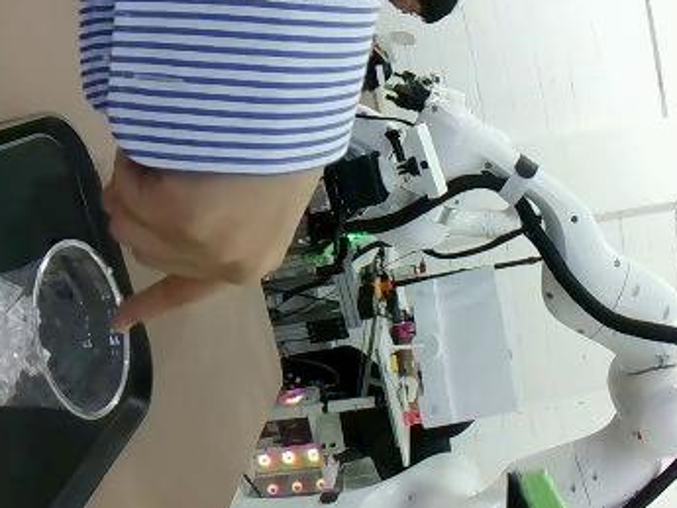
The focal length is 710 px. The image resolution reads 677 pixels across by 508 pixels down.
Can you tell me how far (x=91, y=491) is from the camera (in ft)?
1.570

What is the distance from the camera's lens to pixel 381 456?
3.357 metres

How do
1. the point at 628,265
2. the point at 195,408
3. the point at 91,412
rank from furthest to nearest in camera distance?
the point at 628,265 > the point at 195,408 > the point at 91,412

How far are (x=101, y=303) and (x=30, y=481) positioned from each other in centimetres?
15.4

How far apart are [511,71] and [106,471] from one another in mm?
3893

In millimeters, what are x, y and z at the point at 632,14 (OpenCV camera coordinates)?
(1727, -1434, 3782)

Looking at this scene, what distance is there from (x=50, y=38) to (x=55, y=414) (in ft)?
1.011

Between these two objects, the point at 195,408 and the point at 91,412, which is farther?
the point at 195,408

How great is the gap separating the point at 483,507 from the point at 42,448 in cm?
59.6

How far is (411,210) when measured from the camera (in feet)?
2.680

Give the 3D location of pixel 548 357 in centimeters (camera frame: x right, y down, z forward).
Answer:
(134.8, 64.6, 435.7)

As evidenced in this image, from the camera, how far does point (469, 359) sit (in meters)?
2.790

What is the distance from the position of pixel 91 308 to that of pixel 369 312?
2563 mm

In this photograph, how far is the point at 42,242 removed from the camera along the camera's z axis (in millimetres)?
496

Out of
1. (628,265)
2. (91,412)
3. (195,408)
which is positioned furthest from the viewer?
(628,265)

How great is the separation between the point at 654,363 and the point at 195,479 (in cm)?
54.7

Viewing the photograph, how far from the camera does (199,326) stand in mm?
781

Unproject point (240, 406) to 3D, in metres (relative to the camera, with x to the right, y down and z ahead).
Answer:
(-0.124, 0.193, 0.876)

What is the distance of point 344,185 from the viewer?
0.704 meters

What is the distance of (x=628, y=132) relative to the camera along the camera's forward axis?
4.026m

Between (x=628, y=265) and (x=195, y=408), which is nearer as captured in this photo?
(x=195, y=408)

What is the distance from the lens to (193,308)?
0.773 meters

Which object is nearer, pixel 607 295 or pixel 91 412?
pixel 91 412
